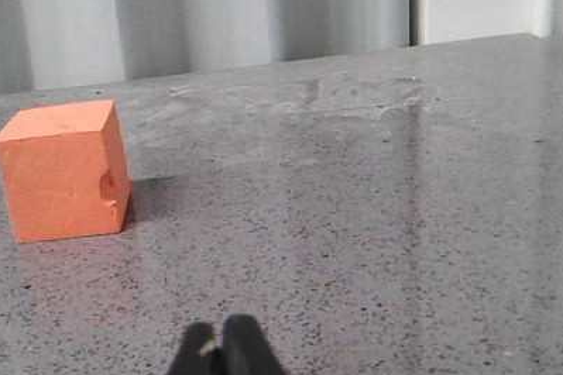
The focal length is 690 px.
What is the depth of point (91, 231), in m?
0.391
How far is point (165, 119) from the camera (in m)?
0.589
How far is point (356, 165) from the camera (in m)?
0.447
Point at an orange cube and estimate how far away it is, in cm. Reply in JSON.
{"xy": [62, 171], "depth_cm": 37.7}
